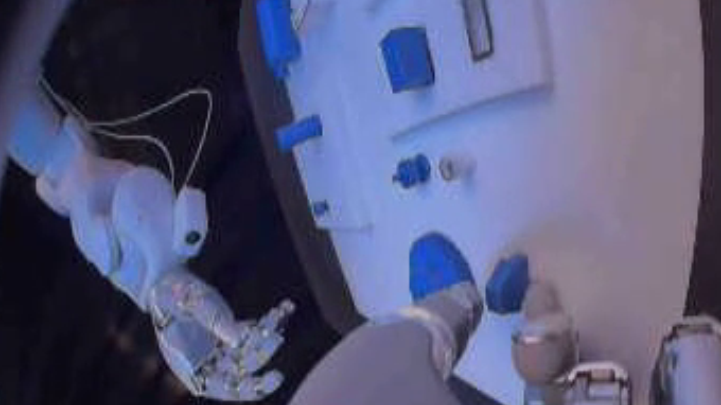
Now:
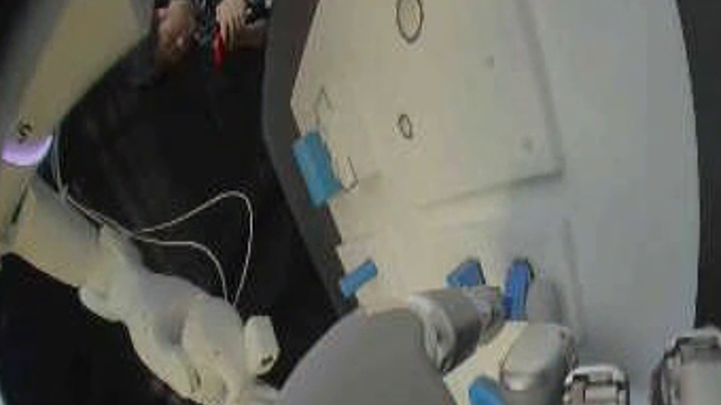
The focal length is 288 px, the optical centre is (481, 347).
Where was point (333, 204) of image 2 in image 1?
[289, 73]
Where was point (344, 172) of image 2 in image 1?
[301, 7]
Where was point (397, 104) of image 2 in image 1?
out of view
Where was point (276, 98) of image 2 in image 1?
out of view
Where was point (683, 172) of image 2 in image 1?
out of view
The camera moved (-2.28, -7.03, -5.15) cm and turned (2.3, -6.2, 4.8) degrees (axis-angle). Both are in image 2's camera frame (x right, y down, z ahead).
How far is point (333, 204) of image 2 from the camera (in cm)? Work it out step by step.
In image 1: (289, 73)
Lens distortion: too large to triangulate
Depth ≈ 30.3 cm
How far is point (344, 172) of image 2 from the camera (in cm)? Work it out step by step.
In image 1: (301, 7)
Lens distortion: too large to triangulate
Depth ≈ 20.2 cm
